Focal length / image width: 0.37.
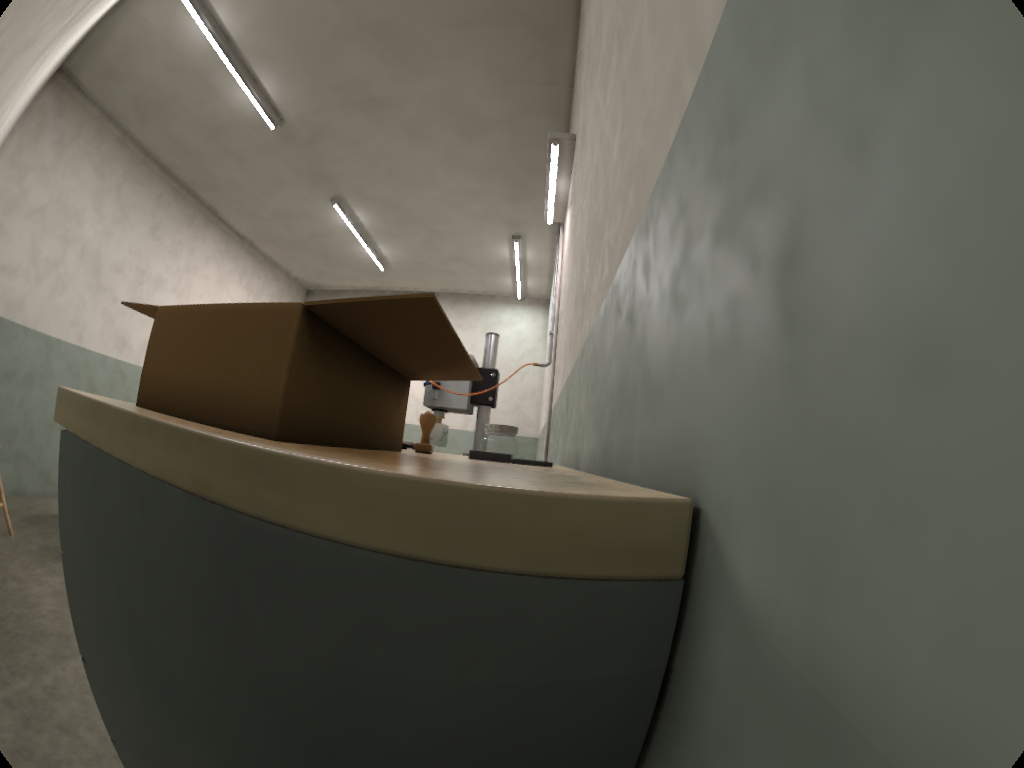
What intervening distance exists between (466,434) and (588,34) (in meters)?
3.738

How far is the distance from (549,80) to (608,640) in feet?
7.083

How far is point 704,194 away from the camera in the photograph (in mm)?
169

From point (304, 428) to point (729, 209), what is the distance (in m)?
0.327

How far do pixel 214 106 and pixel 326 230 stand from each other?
1.706 metres

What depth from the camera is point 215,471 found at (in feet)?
0.556

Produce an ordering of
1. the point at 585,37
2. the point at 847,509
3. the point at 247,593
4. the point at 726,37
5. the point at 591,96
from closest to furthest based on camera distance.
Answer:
1. the point at 847,509
2. the point at 726,37
3. the point at 247,593
4. the point at 591,96
5. the point at 585,37

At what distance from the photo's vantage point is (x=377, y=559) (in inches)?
6.24

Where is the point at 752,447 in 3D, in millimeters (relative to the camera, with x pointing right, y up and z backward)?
(89, -24, -120)

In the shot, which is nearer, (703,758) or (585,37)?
(703,758)

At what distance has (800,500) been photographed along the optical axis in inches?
3.42

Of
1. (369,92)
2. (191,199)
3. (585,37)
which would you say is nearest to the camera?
(585,37)

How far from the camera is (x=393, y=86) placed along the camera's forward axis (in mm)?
1561

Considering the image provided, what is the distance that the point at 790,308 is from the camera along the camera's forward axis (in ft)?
0.331

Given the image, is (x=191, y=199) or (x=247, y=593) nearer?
(x=247, y=593)

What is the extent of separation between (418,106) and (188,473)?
2283mm

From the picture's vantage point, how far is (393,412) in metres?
0.491

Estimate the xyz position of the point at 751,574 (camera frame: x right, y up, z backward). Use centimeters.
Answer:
(8.4, -6.7, -10.3)

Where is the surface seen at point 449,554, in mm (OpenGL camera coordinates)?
(-28, -77, -158)

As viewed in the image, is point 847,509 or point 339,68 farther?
point 339,68

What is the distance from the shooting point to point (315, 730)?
137mm

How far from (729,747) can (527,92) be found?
226.5 centimetres

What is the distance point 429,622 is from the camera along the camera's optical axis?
0.497 ft
